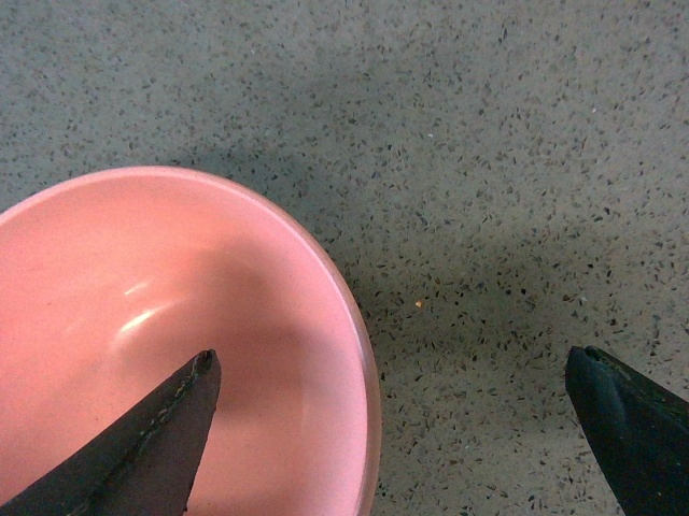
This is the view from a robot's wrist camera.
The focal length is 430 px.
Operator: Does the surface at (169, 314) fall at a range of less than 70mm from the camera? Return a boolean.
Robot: false
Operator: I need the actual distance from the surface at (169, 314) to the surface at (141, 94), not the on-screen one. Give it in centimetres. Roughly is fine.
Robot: approx. 11cm
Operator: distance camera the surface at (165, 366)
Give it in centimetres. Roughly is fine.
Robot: approx. 16cm
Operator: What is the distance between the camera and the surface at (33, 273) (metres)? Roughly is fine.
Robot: approx. 0.13m
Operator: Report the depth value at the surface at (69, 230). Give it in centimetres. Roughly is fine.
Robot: approx. 13cm
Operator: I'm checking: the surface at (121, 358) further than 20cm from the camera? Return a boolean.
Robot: false
